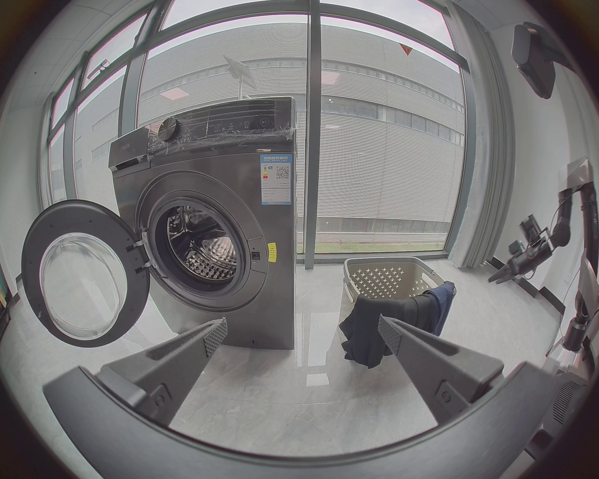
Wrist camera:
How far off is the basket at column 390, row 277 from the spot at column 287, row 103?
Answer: 75.2 cm
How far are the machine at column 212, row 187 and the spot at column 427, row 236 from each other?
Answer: 173.8 cm
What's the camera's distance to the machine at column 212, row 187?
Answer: 34.0 cm
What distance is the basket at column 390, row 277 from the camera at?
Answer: 67.6 cm
